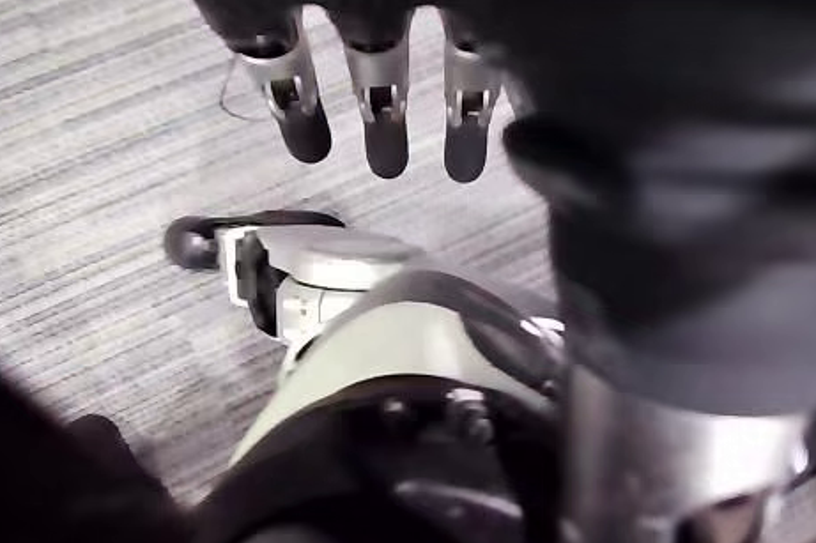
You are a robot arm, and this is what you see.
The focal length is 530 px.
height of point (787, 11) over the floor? 56.1 centimetres.
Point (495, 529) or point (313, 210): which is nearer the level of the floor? Point (313, 210).
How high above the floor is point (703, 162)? 55.3 centimetres.
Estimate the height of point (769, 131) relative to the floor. 55.7 centimetres.
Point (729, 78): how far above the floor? 55.8 centimetres.
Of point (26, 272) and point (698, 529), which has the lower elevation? Point (26, 272).
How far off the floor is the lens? 60.5 centimetres.
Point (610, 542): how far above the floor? 52.7 centimetres.
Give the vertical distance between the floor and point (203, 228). 1.9 centimetres.
